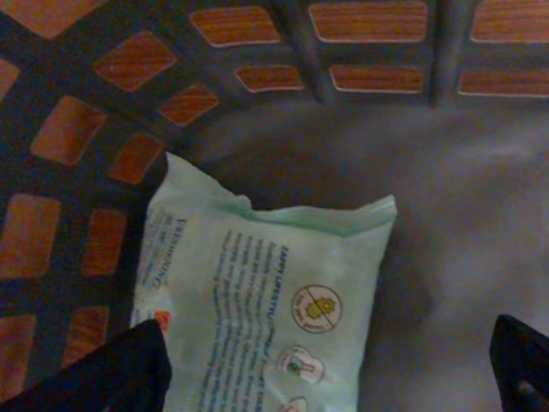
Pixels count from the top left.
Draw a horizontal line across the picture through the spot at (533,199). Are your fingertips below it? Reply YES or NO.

YES

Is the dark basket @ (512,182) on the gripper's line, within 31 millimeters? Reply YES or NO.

NO

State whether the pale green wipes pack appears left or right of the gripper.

left

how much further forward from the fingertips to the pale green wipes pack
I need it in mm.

8 millimeters

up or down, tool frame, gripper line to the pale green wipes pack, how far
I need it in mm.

4 millimeters up

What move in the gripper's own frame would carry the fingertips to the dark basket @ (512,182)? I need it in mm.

57 millimeters right, 28 millimeters up and 36 millimeters forward

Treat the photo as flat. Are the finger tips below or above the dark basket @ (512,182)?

below

